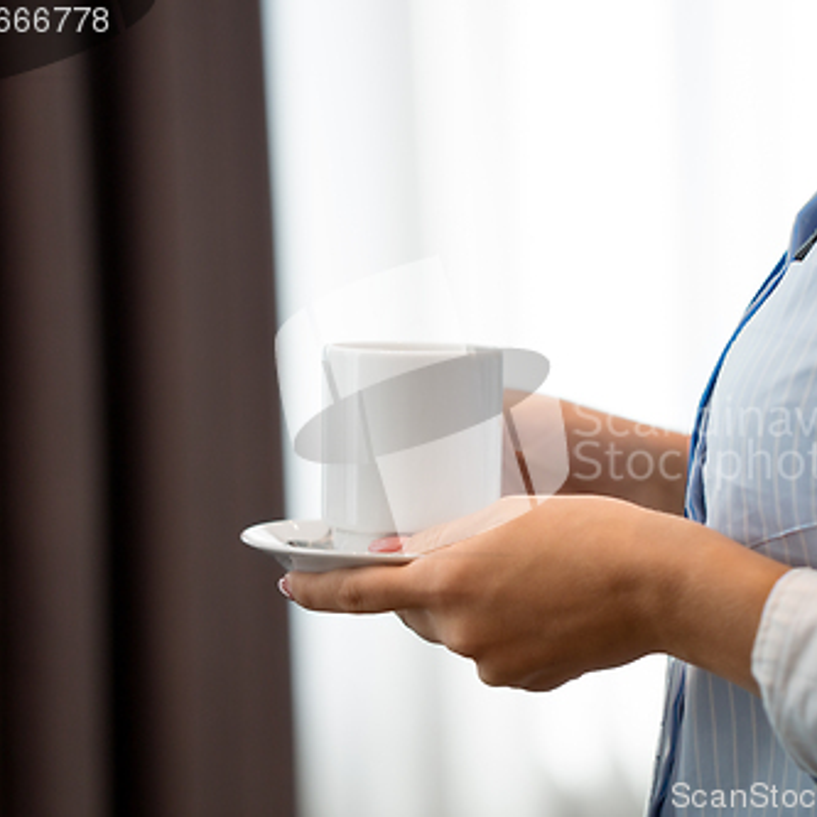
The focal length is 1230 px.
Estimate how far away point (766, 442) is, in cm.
52.8
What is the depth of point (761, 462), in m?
0.53
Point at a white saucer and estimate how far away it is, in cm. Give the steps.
Position in the image: (312, 553)
Edges: (244, 536), (415, 558)
Size in pixels = sqrt((415 - 244)**2 + (558 - 536)**2) = 172 px
True size ~ 7.7 cm
Distance from the camera = focal length * true size / size in pixels = 1230 * 7.7 / 172 = 55.1 cm
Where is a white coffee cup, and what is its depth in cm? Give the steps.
Position in the image: (408, 437)
Edges: (347, 548), (460, 347)
Size in pixels = sqrt((460 - 347)**2 + (548 - 347)**2) = 231 px
True size ~ 10.3 cm
Distance from the camera = focal length * true size / size in pixels = 1230 * 10.3 / 231 = 54.8 cm
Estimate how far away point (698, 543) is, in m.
0.51
